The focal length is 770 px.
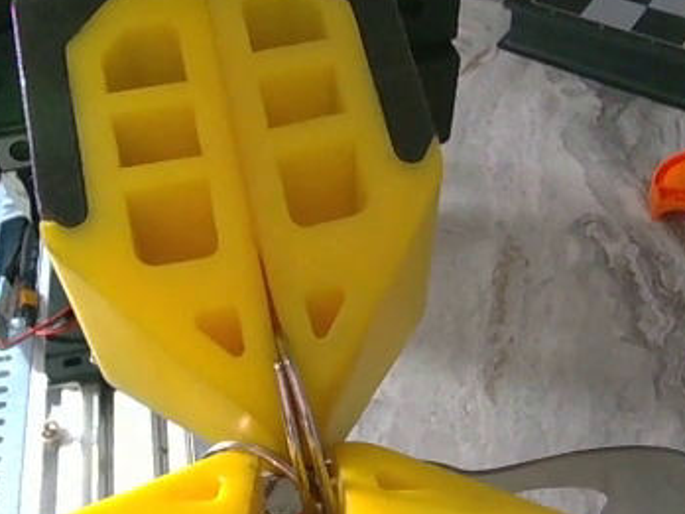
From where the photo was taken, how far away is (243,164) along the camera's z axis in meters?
0.097

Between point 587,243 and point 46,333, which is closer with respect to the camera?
point 46,333

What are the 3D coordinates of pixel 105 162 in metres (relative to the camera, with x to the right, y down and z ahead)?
(-0.030, -0.012, 0.095)

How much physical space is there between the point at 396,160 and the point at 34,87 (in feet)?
0.160

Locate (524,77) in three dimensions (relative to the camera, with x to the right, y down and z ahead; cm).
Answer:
(14.6, -14.5, 62.1)

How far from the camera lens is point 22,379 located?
17.65 inches

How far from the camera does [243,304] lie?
9.1 centimetres

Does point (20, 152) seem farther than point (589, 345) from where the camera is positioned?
No

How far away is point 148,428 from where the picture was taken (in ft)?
1.406

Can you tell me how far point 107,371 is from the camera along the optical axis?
0.104m

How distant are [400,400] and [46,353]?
212mm

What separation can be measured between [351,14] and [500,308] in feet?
1.273

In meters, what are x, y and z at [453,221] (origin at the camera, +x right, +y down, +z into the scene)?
(0.074, -0.025, 0.523)

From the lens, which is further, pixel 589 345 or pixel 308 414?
pixel 589 345

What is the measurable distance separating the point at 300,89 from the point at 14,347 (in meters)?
0.416

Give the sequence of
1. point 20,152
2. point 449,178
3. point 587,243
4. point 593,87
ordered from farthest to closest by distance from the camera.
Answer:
point 593,87
point 449,178
point 587,243
point 20,152

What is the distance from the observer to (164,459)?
16.53 inches

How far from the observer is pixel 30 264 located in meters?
0.505

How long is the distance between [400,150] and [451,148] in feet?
1.571

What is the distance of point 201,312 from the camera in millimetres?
91

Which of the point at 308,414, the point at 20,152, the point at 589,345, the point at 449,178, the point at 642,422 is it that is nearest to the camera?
the point at 308,414

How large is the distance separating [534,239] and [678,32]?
22.0 cm

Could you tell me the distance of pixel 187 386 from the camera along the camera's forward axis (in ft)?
0.303
